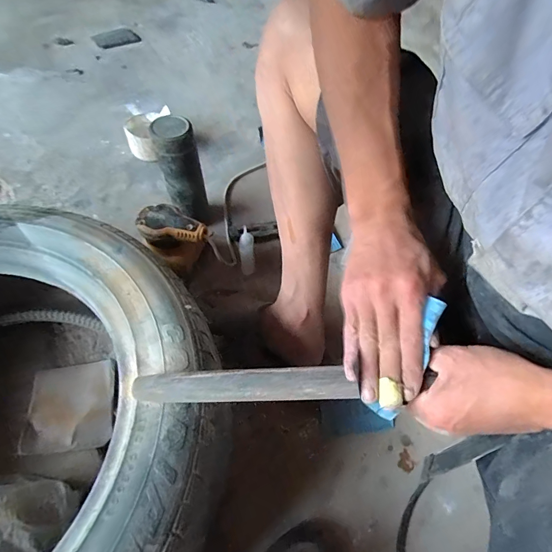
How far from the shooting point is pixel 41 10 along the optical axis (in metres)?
1.245

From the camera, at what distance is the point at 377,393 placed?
29.9cm

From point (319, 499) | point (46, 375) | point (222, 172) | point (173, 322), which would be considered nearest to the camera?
point (173, 322)

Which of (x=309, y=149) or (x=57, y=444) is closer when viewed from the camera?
(x=309, y=149)

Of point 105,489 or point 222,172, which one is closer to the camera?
point 105,489

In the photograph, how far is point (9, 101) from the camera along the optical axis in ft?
3.242

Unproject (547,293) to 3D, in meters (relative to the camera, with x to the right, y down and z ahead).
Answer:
(0.151, 0.010, 0.191)

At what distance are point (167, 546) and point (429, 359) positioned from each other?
27.6cm

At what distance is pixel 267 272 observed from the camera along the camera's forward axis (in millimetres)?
712

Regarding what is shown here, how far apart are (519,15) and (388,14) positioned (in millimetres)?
154

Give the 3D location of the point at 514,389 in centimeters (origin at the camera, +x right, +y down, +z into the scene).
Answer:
(16.7, 8.0, 24.0)

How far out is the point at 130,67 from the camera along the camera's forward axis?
3.516 ft

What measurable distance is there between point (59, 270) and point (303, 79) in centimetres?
37.3

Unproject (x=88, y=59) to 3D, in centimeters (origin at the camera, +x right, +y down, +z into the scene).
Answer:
(-50.4, -58.7, 108.8)

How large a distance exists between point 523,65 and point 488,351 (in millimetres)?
189

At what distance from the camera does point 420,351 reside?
29.2 centimetres

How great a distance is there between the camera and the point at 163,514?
32.6 centimetres

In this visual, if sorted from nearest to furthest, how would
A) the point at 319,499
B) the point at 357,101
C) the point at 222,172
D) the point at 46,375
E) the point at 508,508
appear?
the point at 508,508
the point at 357,101
the point at 319,499
the point at 46,375
the point at 222,172

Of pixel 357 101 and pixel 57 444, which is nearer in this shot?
pixel 357 101

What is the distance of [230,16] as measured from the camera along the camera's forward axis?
1.256 meters

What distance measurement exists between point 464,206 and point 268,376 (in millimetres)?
217

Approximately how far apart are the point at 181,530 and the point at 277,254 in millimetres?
491

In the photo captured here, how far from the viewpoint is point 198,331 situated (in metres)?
0.434
